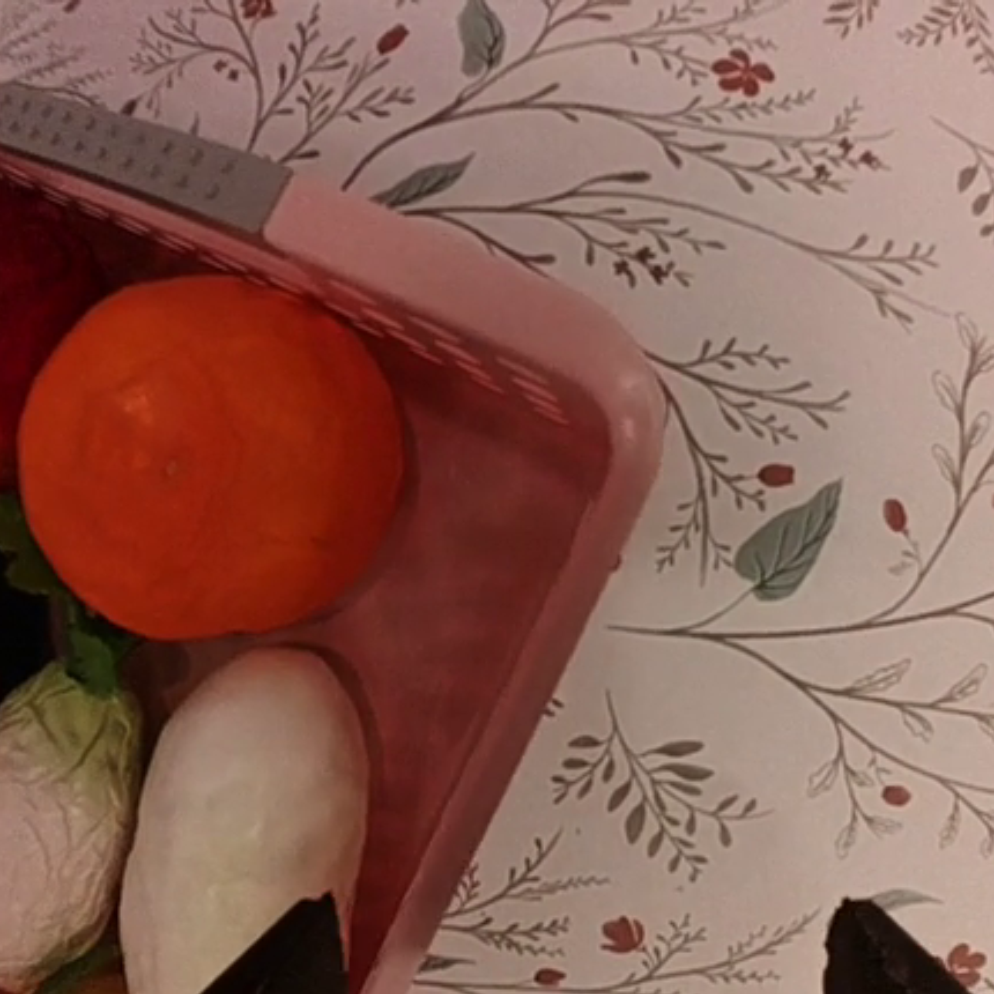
Q1. If the orange ball were knocked directly away from the green leaf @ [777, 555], would it slide toward the right or left edge of the picture?
A1. Left

Q2. If this photo is mirrored horizontally, which side of the orange ball will the green leaf be on, left or right?
A2. Left

Q3. To fill a windowsill from end to end, which would you need a greater number of, the green leaf or the orange ball?
A3. The green leaf

